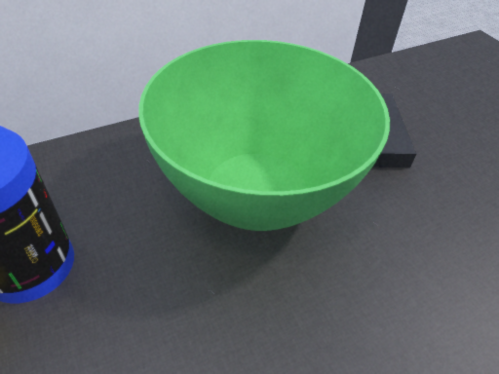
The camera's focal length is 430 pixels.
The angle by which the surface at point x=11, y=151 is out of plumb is 33°.
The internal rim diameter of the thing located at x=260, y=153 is 18 cm.
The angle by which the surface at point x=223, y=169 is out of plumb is 89°.
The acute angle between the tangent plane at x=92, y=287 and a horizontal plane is 0°.
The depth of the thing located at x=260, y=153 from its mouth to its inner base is 9 cm.
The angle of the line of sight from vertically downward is 42°.
